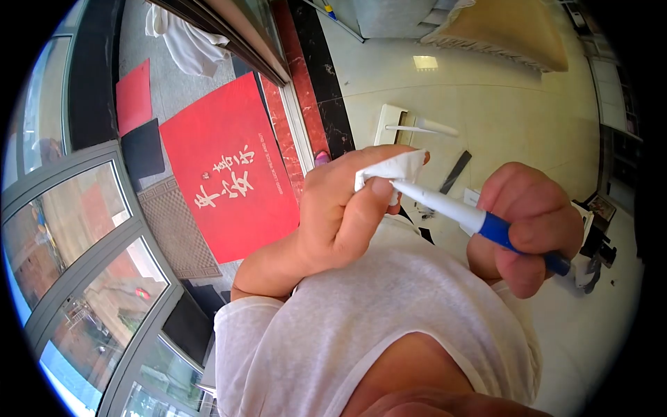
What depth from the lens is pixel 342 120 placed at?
3.688ft

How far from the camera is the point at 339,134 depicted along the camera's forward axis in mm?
1160

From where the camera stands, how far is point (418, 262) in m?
0.247

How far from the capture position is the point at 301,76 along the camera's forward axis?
101.7 centimetres

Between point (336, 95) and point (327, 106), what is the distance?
80mm

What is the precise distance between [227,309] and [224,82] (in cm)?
126.6

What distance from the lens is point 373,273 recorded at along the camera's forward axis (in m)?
0.249

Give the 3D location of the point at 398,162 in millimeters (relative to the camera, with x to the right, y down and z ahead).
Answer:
(38, -24, 105)

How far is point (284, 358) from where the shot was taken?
169mm

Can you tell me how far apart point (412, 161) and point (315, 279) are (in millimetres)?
191

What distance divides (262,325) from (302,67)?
1.209 meters

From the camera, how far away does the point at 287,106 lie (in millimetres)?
1079

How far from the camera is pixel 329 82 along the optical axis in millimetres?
1030

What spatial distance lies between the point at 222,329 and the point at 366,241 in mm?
240

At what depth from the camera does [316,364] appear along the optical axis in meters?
0.162

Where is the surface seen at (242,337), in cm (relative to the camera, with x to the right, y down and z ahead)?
(-9.9, 15.2, 20.5)

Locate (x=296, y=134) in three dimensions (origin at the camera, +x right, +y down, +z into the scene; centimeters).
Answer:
(-17.0, -42.3, 114.5)

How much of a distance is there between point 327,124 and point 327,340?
44.36 inches
